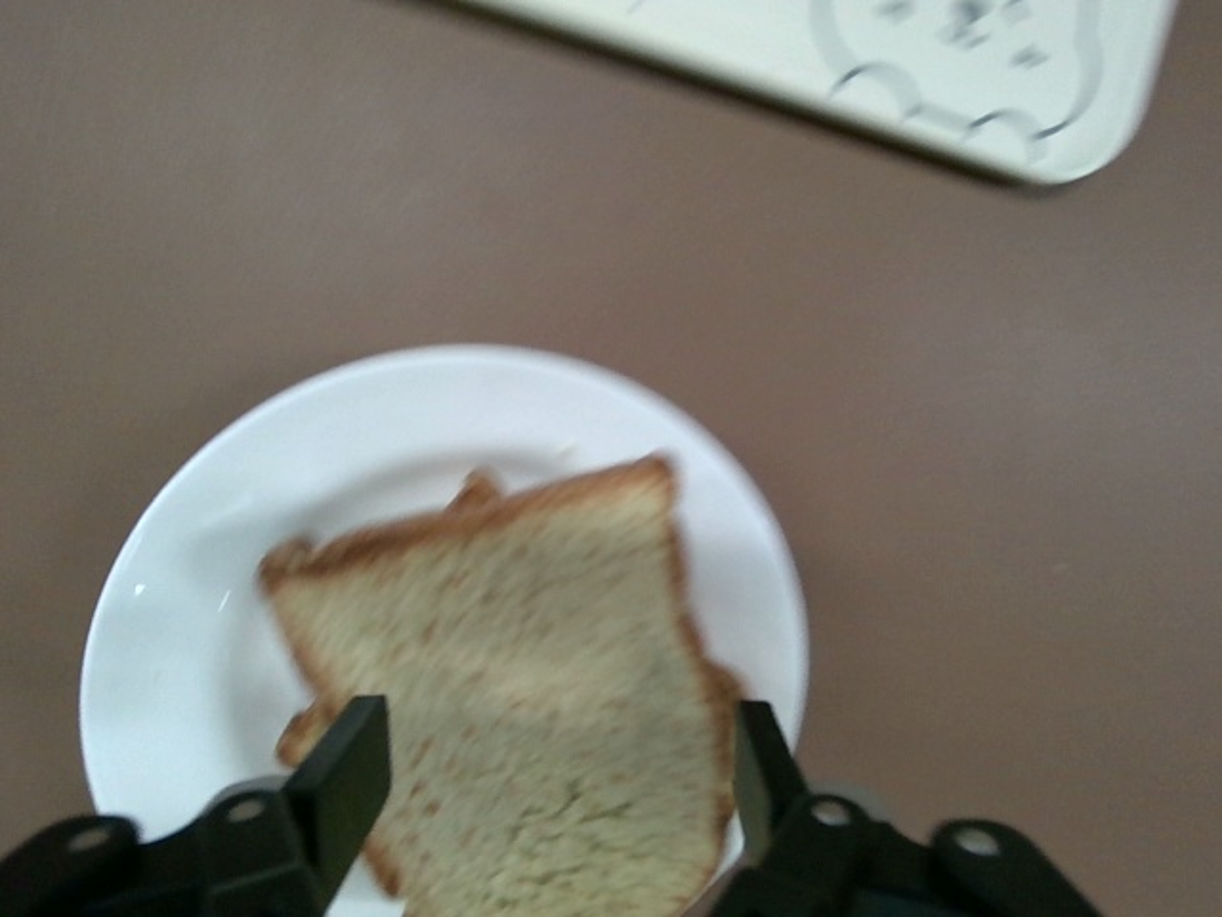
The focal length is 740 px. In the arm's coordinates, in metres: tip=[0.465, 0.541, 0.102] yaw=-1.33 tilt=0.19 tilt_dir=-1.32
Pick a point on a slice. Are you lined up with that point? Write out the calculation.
Slice: pixel (516, 669)
Spot straight below the gripper: (546, 659)
Error right in the picture ≈ -0.009 m
Error up in the picture ≈ -0.002 m
Picture right, in the arm's axes = (cos(yaw), sin(yaw)) = (cos(-1.33), sin(-1.33)) = (0.238, -0.971)
Picture up, in the arm's axes = (-sin(yaw), cos(yaw)) = (0.971, 0.238)
Move = error right × picture right + error up × picture up = -0.009 × (0.238, -0.971) + (-0.002) × (0.971, 0.238) = (-0.004, 0.008) m
Goal = tip + move = (0.465, 0.541) + (-0.004, 0.008) = (0.461, 0.549) m
Length of the move = √((-0.004)² + 0.008²) = 0.009 m
Lined up (within 0.02 m)? 0.009 < 0.02, so yes
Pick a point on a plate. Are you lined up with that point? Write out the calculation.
Plate: pixel (182, 526)
Spot straight below the gripper: (546, 659)
Error right in the picture ≈ -0.103 m
Error up in the picture ≈ 0.036 m
Picture right, in the arm's axes = (cos(yaw), sin(yaw)) = (cos(-1.33), sin(-1.33)) = (0.238, -0.971)
Picture up, in the arm's axes = (-sin(yaw), cos(yaw)) = (0.971, 0.238)
Move = error right × picture right + error up × picture up = -0.103 × (0.238, -0.971) + 0.036 × (0.971, 0.238) = (0.010, 0.109) m
Goal = tip + move = (0.465, 0.541) + (0.010, 0.109) = (0.475, 0.650) m
Length of the move = √(0.010² + 0.109²) = 0.109 m
Lined up (within 0.02 m)? 0.109 ≥ 0.02, so no
